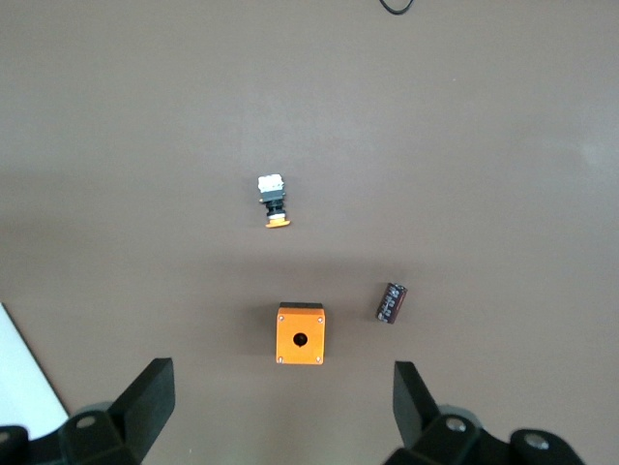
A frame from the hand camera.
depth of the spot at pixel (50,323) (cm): 62.0
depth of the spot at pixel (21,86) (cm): 57.2
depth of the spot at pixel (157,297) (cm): 61.9
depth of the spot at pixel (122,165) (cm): 59.0
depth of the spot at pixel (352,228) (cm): 61.1
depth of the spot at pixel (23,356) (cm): 60.9
